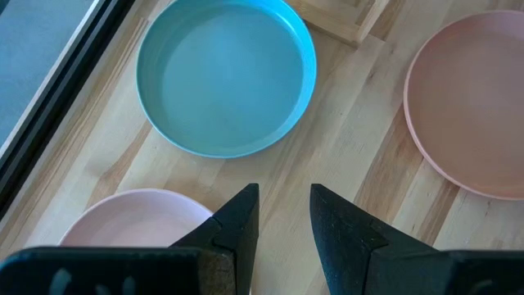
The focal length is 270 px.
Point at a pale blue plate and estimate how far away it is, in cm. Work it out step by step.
Pixel: (226, 66)
Edges: (137, 79), (314, 79)
Apparent size = 314 - 137 = 177 px
Physical size ~ 18.6 cm
Depth = focal length * physical size / apparent size = 270 * 18.6 / 177 = 28.4 cm
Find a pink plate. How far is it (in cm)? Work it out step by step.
Pixel: (464, 81)
Edges: (464, 19), (464, 187)
Apparent size = 187 - 19 = 168 px
Physical size ~ 17.4 cm
Depth = focal length * physical size / apparent size = 270 * 17.4 / 168 = 28.0 cm
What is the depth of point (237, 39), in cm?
29.4
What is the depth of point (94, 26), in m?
0.293
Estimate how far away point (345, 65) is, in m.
0.286
